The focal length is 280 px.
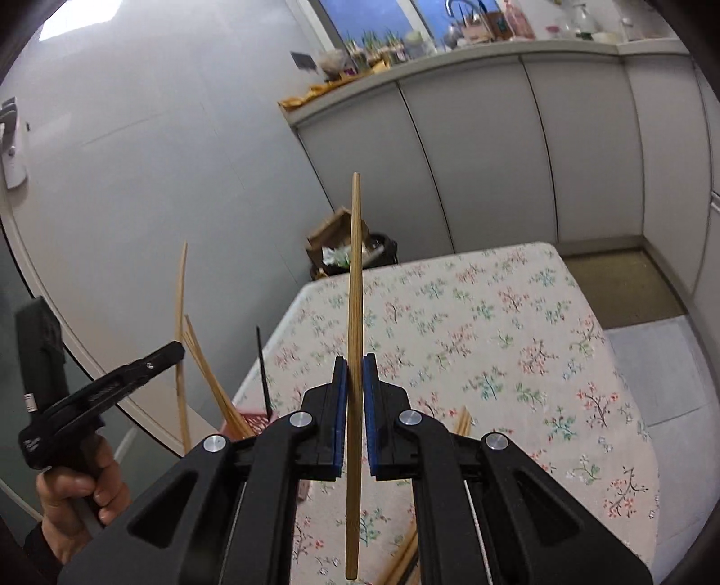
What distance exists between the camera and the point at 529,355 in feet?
0.98

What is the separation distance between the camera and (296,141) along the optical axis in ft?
2.82

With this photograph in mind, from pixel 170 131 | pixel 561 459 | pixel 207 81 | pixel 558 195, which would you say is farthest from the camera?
pixel 558 195

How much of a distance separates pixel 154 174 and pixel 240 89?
1.432 feet

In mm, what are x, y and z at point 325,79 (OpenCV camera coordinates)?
(-149, -1088, 1063)

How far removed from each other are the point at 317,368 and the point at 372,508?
0.25 meters

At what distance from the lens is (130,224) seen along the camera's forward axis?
39.9cm

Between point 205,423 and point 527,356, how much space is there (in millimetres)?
498

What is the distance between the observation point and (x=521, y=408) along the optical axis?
0.833 ft

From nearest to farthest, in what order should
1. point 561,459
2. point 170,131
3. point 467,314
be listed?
point 561,459, point 467,314, point 170,131

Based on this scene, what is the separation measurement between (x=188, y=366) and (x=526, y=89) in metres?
1.13

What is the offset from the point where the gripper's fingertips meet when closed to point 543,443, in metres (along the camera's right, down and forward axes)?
(0.194, 0.113, 0.079)

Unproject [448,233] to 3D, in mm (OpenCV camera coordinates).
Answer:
(331, -229, 923)

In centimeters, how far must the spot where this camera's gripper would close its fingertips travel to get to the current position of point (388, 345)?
30.2

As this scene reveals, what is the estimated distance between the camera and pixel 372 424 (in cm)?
7.8

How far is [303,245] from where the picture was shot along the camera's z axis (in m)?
0.86

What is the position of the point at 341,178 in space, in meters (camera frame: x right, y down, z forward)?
(-0.047, -0.427, 0.925)

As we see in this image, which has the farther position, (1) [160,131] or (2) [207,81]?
(2) [207,81]

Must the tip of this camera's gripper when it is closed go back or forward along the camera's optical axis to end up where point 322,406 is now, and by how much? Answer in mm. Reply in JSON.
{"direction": "back", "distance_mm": 45}

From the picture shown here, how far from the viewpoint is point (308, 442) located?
0.07 meters

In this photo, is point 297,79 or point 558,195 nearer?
point 558,195

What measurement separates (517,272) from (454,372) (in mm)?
222

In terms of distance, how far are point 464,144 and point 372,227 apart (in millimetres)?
457

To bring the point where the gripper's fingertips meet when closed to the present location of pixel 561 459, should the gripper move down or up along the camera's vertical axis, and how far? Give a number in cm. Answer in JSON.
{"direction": "down", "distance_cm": 12.4}

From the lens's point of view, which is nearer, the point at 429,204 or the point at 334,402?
the point at 334,402

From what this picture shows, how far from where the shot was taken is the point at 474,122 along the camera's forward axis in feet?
2.13

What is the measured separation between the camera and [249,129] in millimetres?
673
